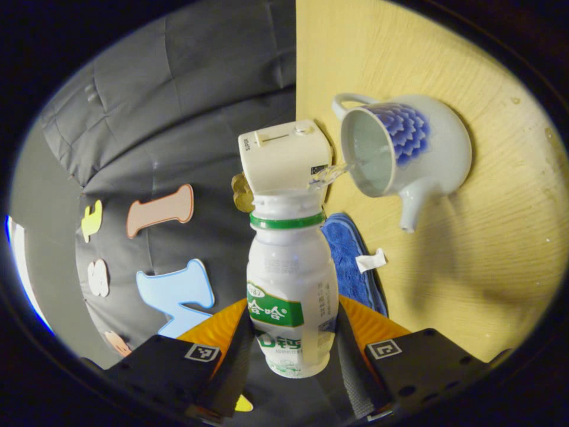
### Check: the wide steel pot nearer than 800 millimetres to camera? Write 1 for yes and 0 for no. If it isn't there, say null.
null

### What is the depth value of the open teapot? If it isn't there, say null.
77 millimetres.

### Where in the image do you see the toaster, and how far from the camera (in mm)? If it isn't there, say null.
[284, 155], 312 millimetres

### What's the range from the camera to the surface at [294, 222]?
91 millimetres.

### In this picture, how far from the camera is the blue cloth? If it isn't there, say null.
313 millimetres.

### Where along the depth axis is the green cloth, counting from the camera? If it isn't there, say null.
null

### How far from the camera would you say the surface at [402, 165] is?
82 millimetres.

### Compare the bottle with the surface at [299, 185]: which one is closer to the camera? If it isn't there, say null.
The bottle.

